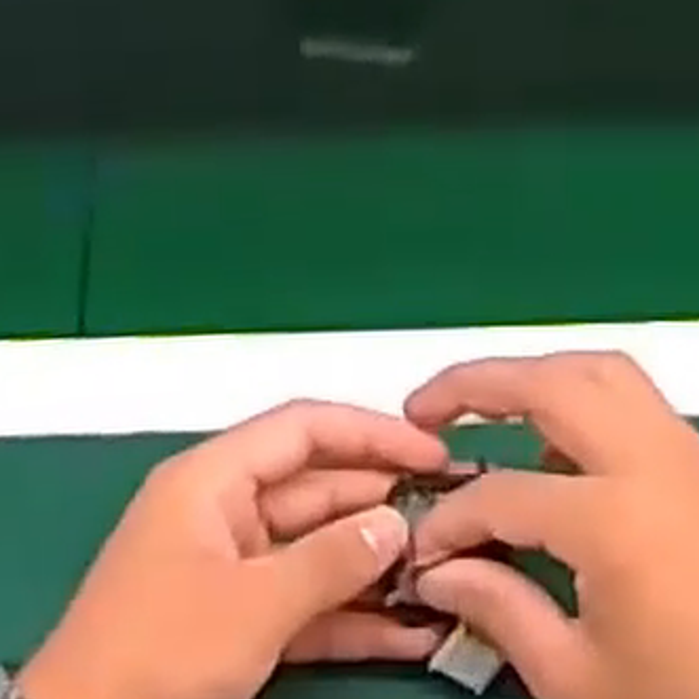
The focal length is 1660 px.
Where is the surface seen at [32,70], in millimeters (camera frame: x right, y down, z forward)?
(-160, -140, 841)

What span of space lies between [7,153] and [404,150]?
0.679 ft

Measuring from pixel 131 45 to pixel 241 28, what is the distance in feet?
0.189

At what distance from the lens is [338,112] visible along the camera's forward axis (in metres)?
0.883

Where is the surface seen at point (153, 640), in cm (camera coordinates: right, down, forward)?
(-5.4, 8.0, 44.9)

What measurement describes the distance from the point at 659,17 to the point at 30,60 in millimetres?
332

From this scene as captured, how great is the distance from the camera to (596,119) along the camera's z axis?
35.34 inches

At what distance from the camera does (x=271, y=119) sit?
876mm

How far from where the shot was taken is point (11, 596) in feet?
1.891

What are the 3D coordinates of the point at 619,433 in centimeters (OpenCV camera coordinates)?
(7.3, 2.3, 44.8)

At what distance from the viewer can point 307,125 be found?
2.889 feet

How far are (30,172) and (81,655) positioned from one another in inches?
16.90

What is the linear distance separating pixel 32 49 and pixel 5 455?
12.55 inches

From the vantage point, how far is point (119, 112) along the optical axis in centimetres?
85.3

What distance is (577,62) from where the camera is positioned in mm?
903

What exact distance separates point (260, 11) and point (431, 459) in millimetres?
437

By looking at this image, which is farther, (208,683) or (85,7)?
(85,7)

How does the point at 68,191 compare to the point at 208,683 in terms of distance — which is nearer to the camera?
the point at 208,683

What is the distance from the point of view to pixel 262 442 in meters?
0.472

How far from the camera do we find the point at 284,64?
34.41 inches
